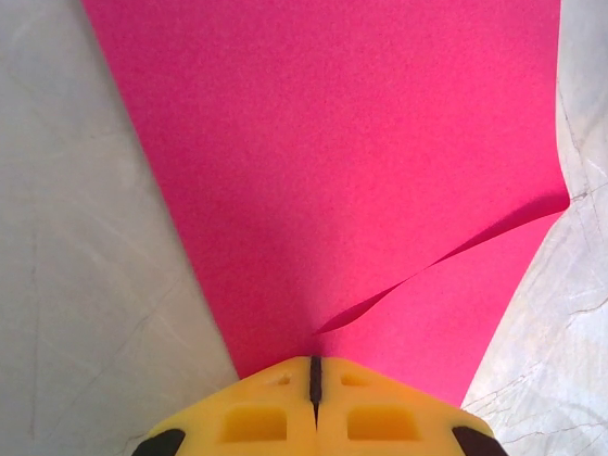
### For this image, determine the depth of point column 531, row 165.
0.109 m.

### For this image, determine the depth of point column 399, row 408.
0.070 m.

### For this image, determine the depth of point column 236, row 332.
0.082 m.

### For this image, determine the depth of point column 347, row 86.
0.077 m.

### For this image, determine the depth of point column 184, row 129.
0.066 m.

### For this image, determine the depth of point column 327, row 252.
0.086 m.

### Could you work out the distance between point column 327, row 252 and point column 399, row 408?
0.032 m.

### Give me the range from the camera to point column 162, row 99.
0.063 m.

